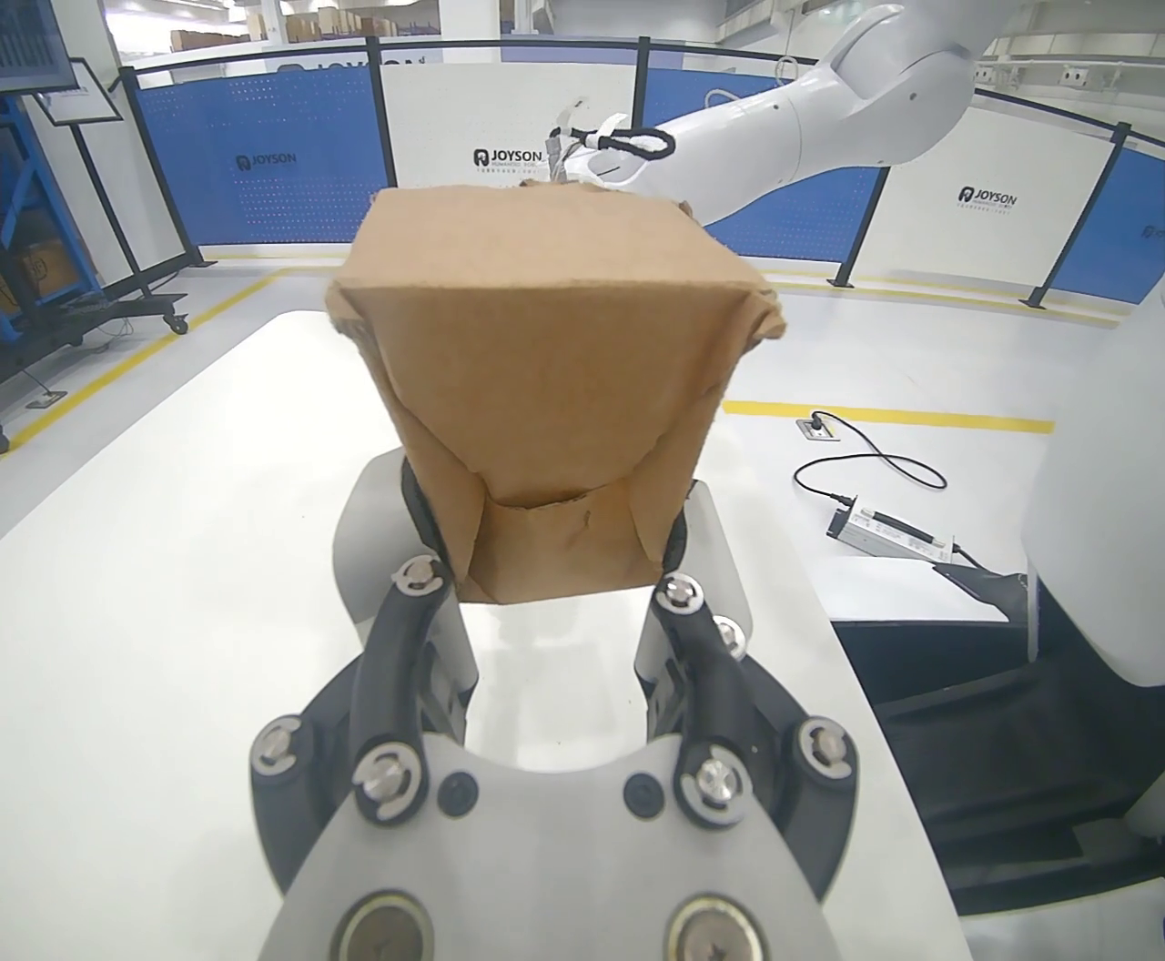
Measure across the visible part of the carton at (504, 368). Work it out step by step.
Real size: about 7.2 cm
Opposite edges: (333, 280), (694, 466)
Apparent size = sqrt((694 - 333)^2 + (466 - 280)^2) = 406 px
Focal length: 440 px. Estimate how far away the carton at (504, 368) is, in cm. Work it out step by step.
Depth = focal length * real size / apparent size = 440 * 7.2 / 406 = 7.8 cm
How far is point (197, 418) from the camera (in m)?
0.414
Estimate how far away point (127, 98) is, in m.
2.188
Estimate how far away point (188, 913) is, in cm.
15.4
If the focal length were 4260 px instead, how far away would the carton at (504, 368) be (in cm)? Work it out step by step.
Depth = focal length * real size / apparent size = 4260 * 7.2 / 406 = 75.5 cm
